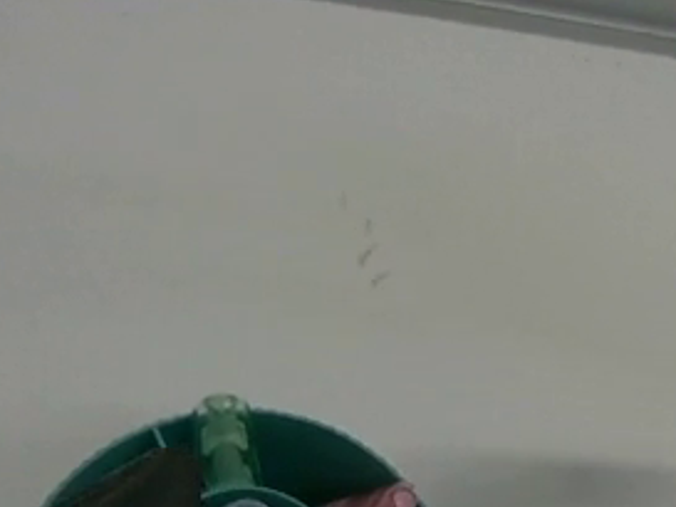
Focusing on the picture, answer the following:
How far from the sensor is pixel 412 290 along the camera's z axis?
533mm

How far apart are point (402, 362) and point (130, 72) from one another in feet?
0.818

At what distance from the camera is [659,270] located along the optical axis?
0.565 m

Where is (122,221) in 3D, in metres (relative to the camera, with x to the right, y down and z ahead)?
(-0.112, -0.016, 0.539)

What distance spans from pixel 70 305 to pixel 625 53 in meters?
0.426

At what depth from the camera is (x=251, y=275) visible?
527 mm

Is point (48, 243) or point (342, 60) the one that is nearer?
point (48, 243)

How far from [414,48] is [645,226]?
0.649 ft

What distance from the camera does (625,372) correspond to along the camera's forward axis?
51.4 cm

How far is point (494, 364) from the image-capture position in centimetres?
50.7

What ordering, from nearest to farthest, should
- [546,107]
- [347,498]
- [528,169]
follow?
[347,498]
[528,169]
[546,107]

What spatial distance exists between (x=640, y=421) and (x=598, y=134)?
0.220m

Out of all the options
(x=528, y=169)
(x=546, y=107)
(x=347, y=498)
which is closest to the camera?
(x=347, y=498)

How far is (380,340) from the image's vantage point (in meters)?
0.510

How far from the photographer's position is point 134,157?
570 millimetres

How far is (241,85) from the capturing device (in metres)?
0.618

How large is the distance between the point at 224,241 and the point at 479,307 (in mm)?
142

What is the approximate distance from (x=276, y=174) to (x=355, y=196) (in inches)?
1.84

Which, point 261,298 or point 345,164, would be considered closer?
point 261,298

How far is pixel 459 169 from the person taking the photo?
1.961 ft

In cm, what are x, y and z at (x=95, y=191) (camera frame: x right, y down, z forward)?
(-12.8, -3.2, 55.1)

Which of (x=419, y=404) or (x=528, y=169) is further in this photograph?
(x=528, y=169)

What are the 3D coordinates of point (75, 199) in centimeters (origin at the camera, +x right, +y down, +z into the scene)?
(-13.7, -2.7, 54.5)
